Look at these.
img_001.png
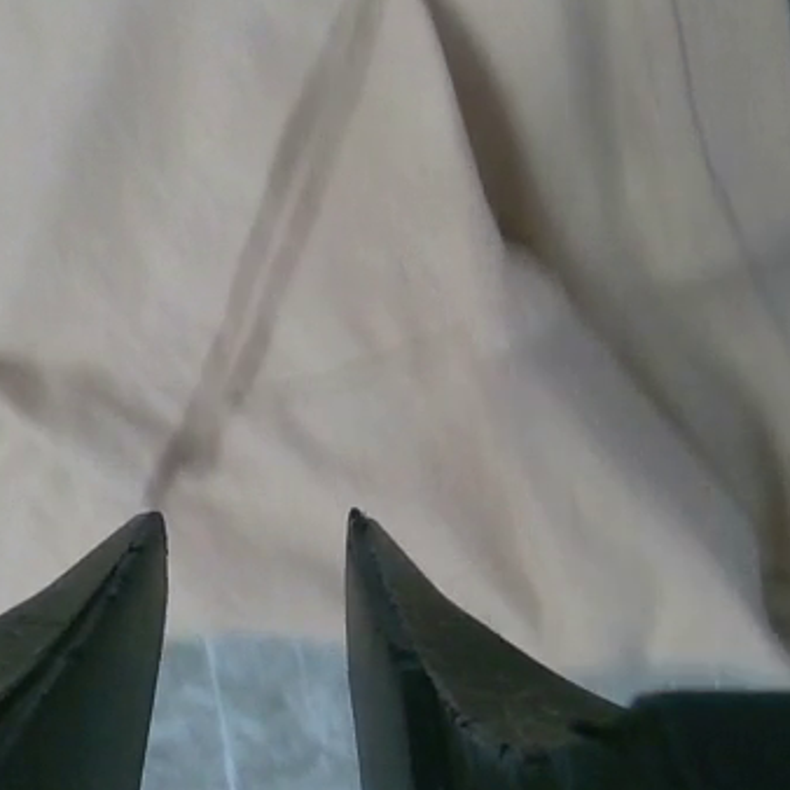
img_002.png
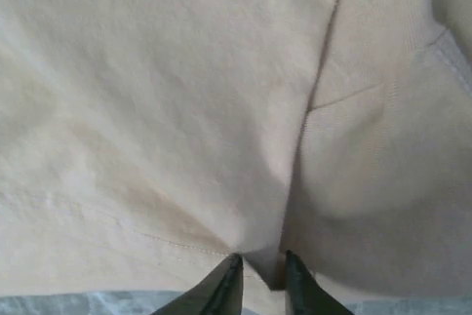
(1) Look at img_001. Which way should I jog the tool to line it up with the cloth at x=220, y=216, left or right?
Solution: Left, as far as I can tell.
